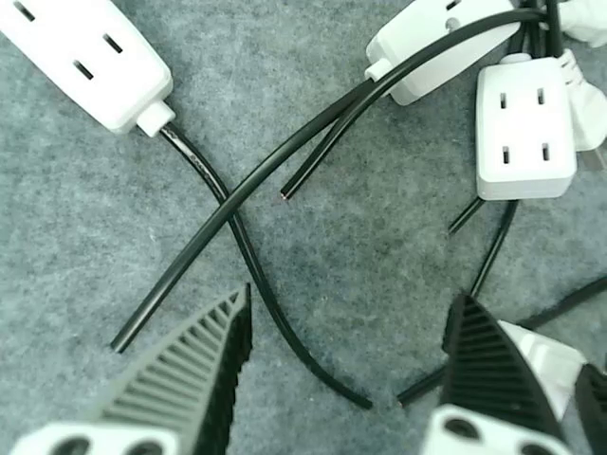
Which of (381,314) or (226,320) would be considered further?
(381,314)

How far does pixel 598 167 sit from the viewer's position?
0.486 ft

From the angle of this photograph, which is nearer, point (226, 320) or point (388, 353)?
point (226, 320)

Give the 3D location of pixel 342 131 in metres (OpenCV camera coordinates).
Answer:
(0.014, -0.027, 0.124)

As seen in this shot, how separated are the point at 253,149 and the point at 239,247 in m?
0.030

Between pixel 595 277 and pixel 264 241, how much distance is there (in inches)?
4.64

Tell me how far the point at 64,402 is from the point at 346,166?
4.22 inches

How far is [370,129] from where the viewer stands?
0.443 feet

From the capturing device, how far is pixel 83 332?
0.123 m

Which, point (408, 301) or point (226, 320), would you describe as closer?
point (226, 320)

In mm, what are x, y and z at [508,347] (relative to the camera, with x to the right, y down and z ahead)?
(44, 25, 88)

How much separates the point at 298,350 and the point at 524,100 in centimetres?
10.0

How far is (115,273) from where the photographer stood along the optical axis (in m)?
0.125

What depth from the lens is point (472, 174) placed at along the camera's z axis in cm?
14.0

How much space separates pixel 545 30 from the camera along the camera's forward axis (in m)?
0.138

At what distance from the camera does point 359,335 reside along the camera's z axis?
137 millimetres

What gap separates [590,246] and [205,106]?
138 mm

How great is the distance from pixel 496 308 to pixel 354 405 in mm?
57

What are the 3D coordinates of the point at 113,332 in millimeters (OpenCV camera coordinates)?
(-52, 31, 125)

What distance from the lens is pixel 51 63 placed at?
109mm

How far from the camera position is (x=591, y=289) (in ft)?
0.488
